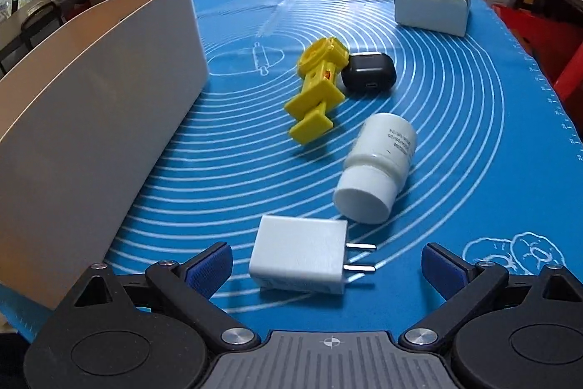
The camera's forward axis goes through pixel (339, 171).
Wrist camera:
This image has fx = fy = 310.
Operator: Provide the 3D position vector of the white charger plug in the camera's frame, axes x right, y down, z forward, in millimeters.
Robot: (-15, 38, 140)
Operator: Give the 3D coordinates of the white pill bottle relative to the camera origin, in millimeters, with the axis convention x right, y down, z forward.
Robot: (24, -4, 164)
